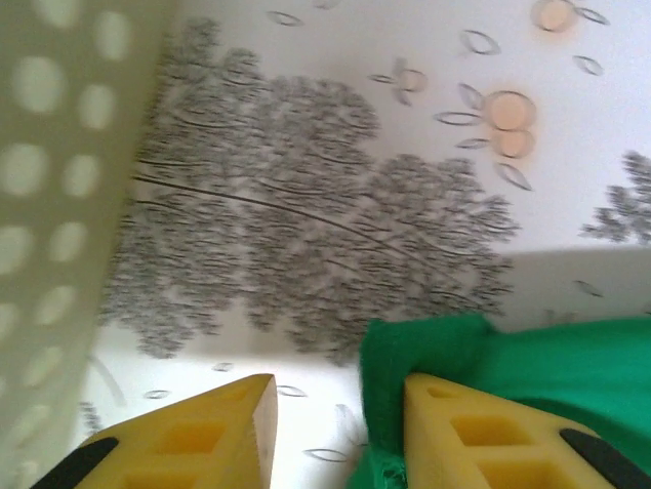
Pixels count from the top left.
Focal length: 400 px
Question: Taking depth into account, what's the distance between pixel [47, 251] and the cloth at pixel [572, 357]? Use inches.
Answer: 5 inches.

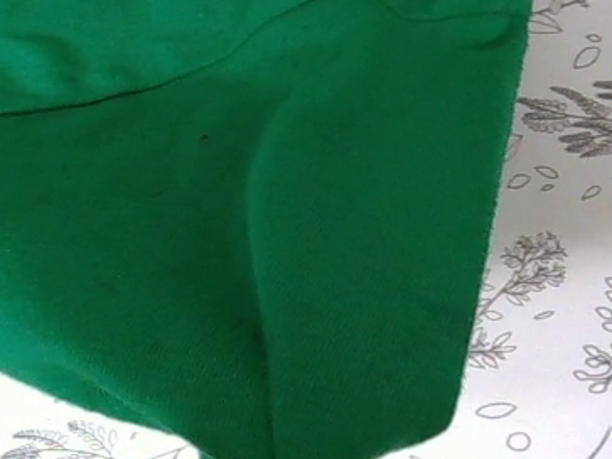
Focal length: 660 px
Question: Taking depth into account, what's the distance between pixel [22, 255] and pixel [245, 169]? Use inches.
Answer: 3 inches.

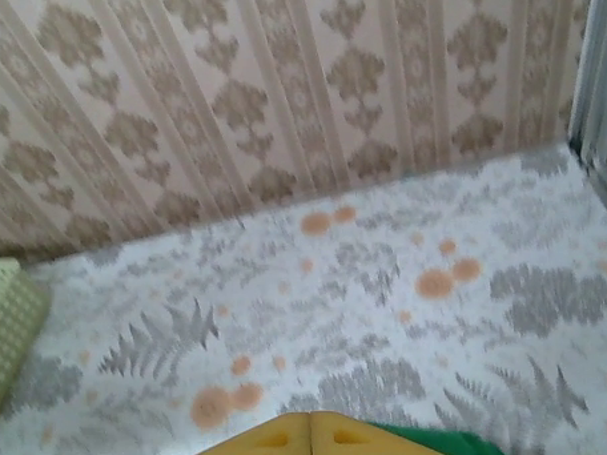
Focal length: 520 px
Question: Taking depth into account, what's the distance between pixel [350, 253] and pixel [80, 353]? Use inches.
Answer: 14 inches.

